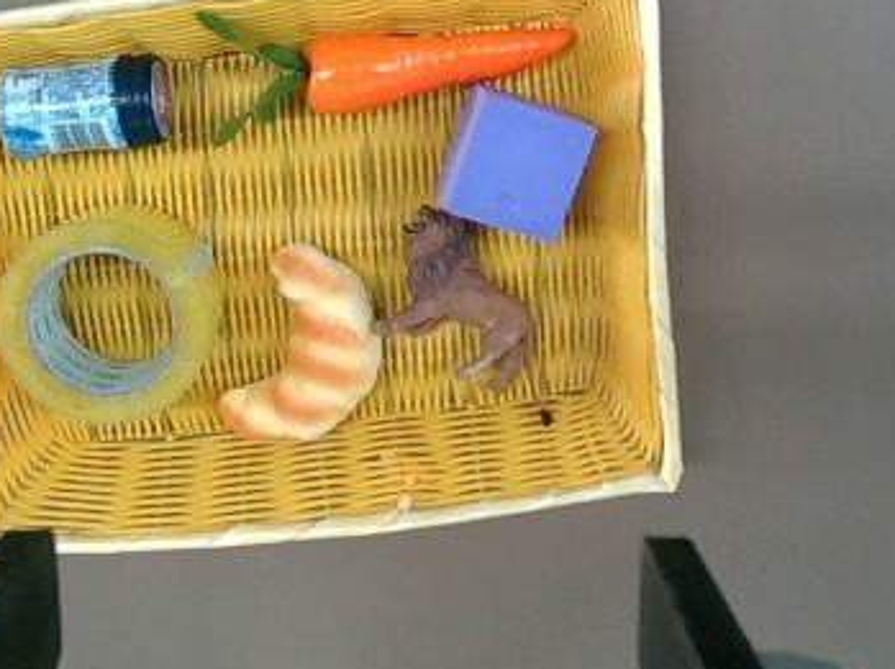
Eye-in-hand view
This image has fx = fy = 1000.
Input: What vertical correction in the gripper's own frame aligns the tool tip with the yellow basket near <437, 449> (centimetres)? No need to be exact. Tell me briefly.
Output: It's 12 cm down in the gripper's frame.
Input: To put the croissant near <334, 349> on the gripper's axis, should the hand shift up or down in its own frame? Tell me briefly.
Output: You'd move down.
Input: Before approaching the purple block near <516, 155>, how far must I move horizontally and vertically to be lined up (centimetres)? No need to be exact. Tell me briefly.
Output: It needs 6 cm right and 4 cm up.
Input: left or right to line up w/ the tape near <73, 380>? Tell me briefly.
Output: Looks like left.
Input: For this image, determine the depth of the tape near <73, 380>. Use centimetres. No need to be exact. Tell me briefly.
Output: Roughly 53 cm from the viewpoint.
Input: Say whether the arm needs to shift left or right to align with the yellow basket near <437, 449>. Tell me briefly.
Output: Right, that's it.
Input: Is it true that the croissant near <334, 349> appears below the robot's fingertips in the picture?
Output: No.
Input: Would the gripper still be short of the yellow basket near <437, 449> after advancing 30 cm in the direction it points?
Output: Yes
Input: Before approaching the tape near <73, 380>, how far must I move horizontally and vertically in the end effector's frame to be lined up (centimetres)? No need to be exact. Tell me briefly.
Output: The gripper should go 17 cm left and 8 cm down.
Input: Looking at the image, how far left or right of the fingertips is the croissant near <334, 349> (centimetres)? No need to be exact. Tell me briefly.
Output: Should be 3 cm left.
